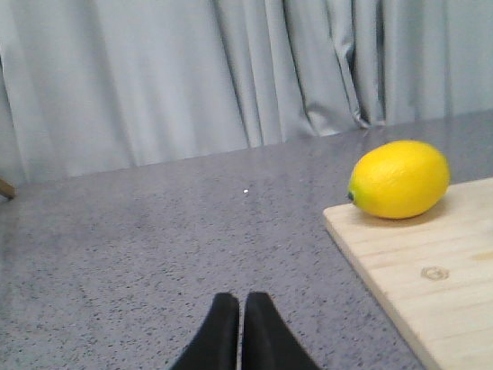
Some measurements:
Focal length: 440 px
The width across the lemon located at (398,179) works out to 8.1 centimeters.
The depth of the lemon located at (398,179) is 35.3 centimeters.
